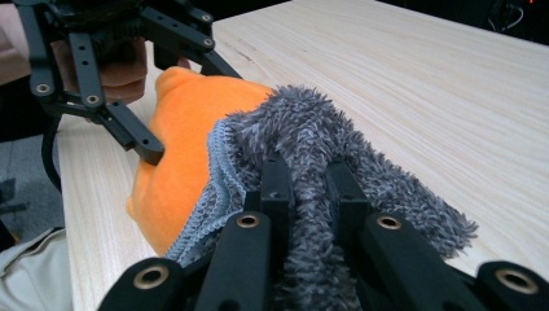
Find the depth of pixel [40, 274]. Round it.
Approximately 28 centimetres.
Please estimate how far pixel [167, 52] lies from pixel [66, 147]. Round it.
Looks like 19 centimetres.
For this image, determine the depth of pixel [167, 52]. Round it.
It's about 20 centimetres away.
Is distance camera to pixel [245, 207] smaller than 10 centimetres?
yes
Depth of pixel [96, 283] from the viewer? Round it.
Looks like 19 centimetres.
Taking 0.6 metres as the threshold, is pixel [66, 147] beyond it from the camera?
no
